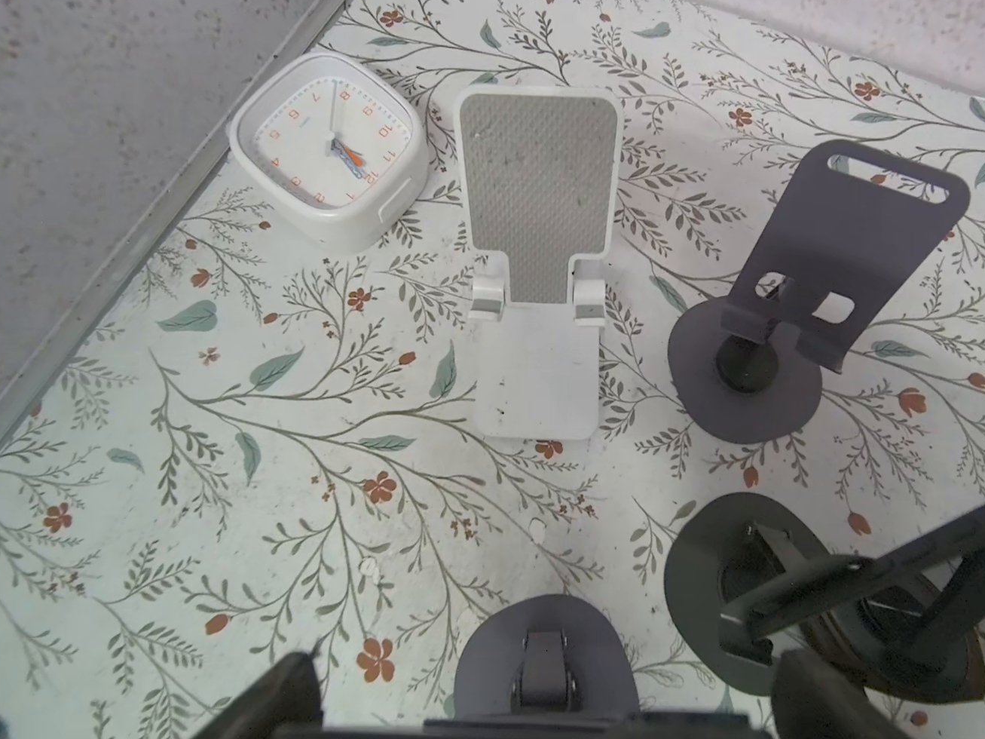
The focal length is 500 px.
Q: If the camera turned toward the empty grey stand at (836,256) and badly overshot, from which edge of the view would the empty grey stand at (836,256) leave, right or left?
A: Left
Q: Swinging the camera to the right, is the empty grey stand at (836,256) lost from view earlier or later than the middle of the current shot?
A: Later
